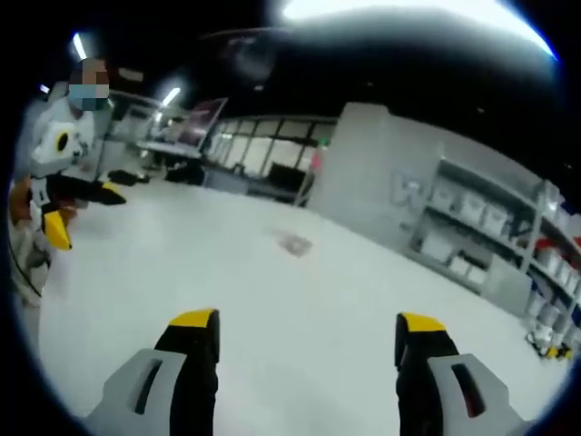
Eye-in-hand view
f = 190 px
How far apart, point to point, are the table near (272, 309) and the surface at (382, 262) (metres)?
around 0.557 metres
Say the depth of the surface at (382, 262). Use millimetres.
around 661 millimetres
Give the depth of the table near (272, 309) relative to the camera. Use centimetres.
around 21.8 centimetres
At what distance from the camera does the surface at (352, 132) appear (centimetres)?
around 274.4 centimetres
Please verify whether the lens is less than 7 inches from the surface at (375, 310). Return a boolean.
false
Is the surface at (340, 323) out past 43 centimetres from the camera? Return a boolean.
false
